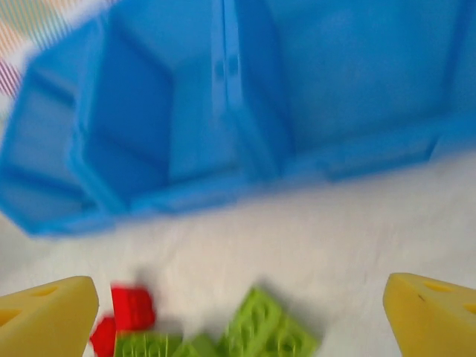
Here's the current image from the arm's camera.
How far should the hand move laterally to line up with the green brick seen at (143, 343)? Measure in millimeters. left 86
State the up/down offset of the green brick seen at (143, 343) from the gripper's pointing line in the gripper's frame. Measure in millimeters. down 180
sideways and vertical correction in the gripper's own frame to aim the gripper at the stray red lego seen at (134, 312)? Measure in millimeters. left 96, down 162
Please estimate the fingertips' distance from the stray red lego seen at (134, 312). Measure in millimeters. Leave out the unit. 224
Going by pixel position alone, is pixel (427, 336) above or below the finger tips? below
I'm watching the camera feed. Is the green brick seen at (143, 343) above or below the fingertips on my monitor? below
